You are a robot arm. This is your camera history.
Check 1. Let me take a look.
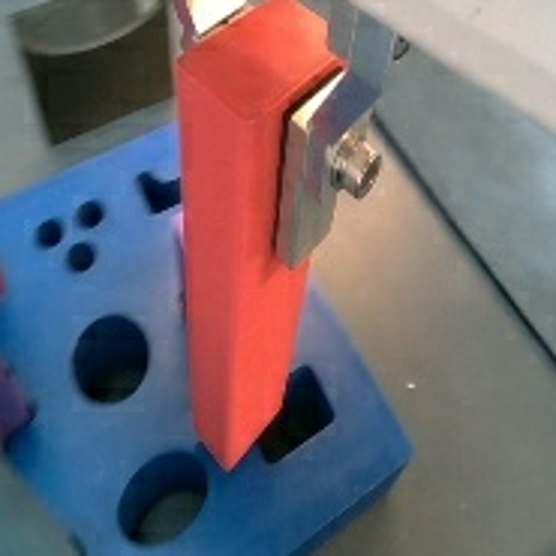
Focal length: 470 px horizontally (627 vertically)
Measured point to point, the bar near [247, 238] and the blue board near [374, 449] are 13.8 centimetres apart.
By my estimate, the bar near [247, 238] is 14.0 centimetres from the camera.
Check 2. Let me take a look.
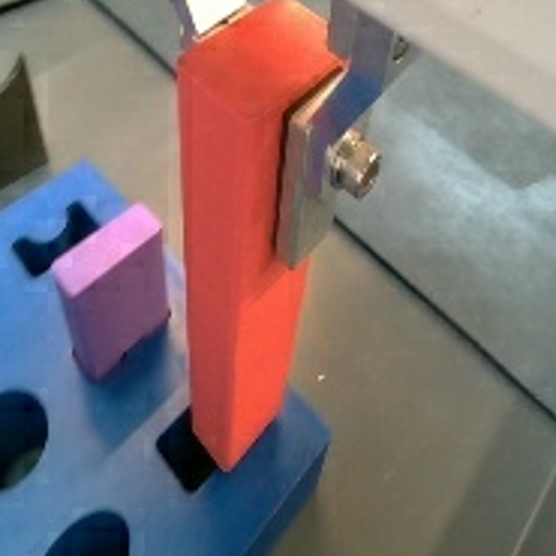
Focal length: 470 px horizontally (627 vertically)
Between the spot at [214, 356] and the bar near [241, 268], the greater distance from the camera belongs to the spot at [214, 356].
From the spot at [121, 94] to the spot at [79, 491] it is 33.8 centimetres.
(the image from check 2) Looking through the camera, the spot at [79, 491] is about 20.9 centimetres away.
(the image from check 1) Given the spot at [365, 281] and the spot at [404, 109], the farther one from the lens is the spot at [404, 109].
